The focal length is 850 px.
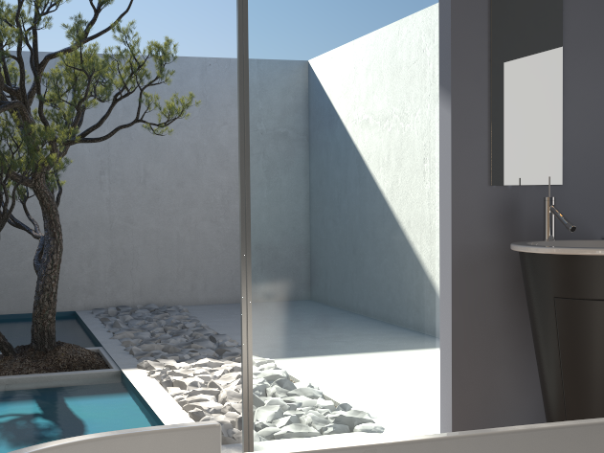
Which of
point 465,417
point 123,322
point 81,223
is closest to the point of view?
point 465,417

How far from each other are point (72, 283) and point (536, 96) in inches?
248

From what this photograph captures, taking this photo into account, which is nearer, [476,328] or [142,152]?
[476,328]

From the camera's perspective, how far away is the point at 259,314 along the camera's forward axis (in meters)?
3.48

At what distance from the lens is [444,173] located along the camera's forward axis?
3698 millimetres

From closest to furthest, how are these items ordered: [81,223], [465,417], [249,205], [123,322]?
[249,205] < [465,417] < [123,322] < [81,223]

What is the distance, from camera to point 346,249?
3.61 meters

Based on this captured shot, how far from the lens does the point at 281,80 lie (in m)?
3.49

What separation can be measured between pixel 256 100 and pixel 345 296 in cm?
91

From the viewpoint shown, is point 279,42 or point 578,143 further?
point 578,143

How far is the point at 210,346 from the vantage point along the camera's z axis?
6656 mm

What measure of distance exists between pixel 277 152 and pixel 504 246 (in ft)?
3.55

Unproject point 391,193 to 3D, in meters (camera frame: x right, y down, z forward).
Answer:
(0.38, -0.14, 3.68)

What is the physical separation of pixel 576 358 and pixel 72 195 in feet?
21.9

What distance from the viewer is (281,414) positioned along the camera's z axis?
353 centimetres

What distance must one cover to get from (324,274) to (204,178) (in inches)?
235

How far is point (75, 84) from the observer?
5.14 metres

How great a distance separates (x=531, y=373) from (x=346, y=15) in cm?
175

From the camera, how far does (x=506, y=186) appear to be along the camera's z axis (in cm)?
374

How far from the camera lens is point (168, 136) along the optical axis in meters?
9.23

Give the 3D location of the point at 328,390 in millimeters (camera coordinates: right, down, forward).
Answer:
(112, 694, 3602)

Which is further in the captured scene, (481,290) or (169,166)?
(169,166)

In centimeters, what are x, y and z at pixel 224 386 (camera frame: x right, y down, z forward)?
(-49, 100, 529)
